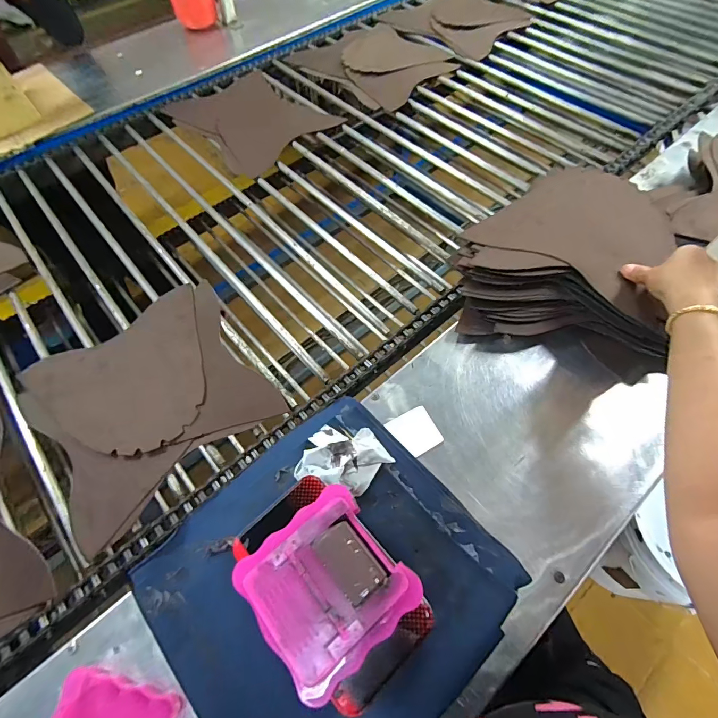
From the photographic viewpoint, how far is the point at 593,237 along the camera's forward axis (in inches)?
20.69

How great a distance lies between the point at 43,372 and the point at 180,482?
0.27 metres

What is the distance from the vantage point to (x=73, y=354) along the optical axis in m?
0.55

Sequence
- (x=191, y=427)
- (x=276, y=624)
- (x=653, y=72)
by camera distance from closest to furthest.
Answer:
(x=276, y=624)
(x=191, y=427)
(x=653, y=72)

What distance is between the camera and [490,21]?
1.04m

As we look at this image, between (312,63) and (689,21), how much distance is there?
3.238ft

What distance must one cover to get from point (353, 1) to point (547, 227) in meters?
1.04

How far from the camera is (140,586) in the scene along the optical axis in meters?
0.40

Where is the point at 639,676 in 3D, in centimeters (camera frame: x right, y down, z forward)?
(66.4, 75.3, 92.8)

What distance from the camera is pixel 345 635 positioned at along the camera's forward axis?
272mm

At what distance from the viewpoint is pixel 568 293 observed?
50.2cm

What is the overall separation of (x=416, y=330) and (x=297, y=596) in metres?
0.38

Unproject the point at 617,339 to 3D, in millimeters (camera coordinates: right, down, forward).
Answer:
(324, -25, 490)

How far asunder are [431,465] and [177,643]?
0.31m

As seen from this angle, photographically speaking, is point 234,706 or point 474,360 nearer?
point 234,706

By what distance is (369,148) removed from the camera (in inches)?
31.30

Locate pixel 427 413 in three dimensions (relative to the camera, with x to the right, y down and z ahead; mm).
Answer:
(86, 68, 489)

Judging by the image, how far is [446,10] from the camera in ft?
3.51

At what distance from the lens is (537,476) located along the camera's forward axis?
44.6 centimetres

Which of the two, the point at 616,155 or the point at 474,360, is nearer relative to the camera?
the point at 474,360

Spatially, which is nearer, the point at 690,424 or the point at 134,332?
the point at 690,424

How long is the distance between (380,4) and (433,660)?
1514 mm

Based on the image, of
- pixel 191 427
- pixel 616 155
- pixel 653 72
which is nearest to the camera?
pixel 191 427
